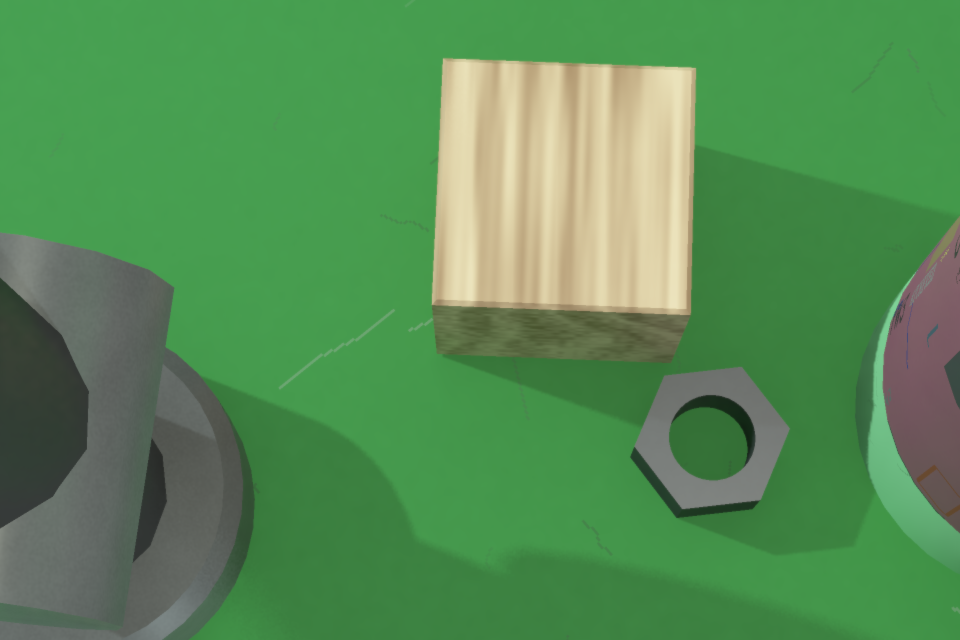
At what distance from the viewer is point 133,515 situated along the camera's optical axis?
438 millimetres

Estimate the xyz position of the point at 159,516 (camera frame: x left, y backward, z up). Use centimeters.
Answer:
(7.2, -51.6, -4.4)

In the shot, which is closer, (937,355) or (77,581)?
(77,581)

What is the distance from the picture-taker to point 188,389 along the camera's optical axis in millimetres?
524

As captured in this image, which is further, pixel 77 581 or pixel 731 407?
pixel 731 407

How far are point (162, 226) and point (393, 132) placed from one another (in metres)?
0.062

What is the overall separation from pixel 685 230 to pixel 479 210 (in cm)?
4.6

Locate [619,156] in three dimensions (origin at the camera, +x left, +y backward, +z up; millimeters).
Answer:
(-31, -513, 37)

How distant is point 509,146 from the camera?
1.683 feet

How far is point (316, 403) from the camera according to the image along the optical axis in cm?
55.9

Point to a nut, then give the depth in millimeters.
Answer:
(730, 400), 543 millimeters

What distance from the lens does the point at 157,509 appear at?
20.11 inches

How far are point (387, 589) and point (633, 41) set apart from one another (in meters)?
0.151

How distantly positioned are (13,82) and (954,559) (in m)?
0.260

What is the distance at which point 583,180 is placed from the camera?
1.678ft

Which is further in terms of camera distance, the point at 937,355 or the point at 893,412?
the point at 893,412

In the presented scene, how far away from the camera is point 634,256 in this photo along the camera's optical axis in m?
0.508

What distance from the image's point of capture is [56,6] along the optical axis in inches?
22.87
